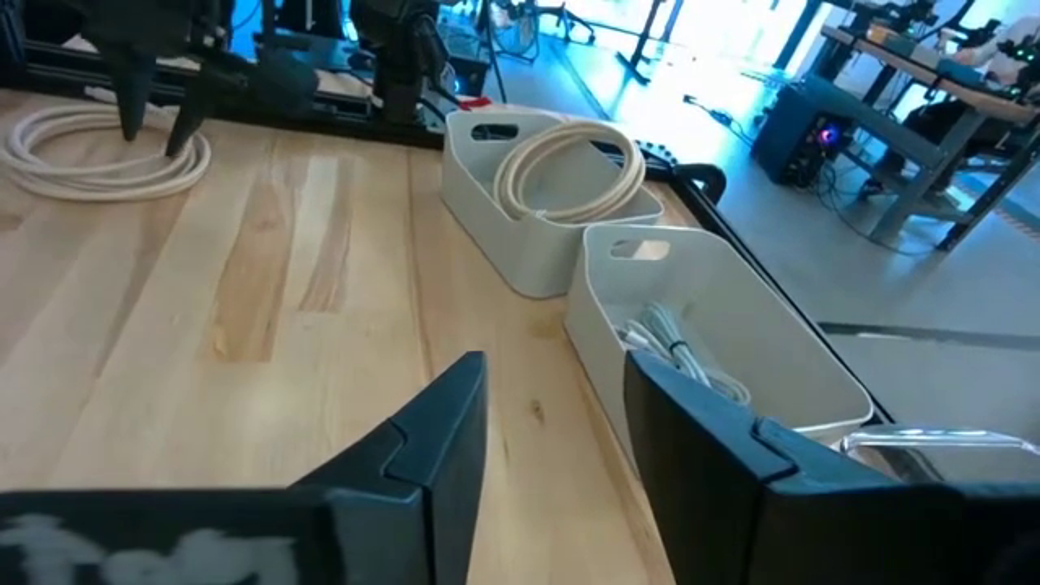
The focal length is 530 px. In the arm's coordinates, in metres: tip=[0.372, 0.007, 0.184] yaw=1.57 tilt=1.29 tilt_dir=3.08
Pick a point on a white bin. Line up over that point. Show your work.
White bin: pixel (528, 246)
Where the gripper would land: below the picture
Gap right in the picture ≈ 0.028 m
Gap up in the picture ≈ 0.285 m
Picture right, in the arm's axes = (cos(yaw), sin(yaw)) = (cos(1.57), sin(1.57)) = (0.001, 1.000)
Picture up, in the arm's axes = (-sin(yaw), cos(yaw)) = (-1.000, 0.001)
Move = gap right × picture right + gap up × picture up = 0.028 × (0.001, 1.000) + 0.285 × (-1.000, 0.001) = (-0.285, 0.028) m
Goal = tip + move = (0.372, 0.007) + (-0.285, 0.028) = (0.087, 0.035) m
Distance to move = √((-0.285)² + 0.028²) = 0.286 m
Lined up to begin with (within 0.02 m)? 0.286 ≥ 0.02, so no
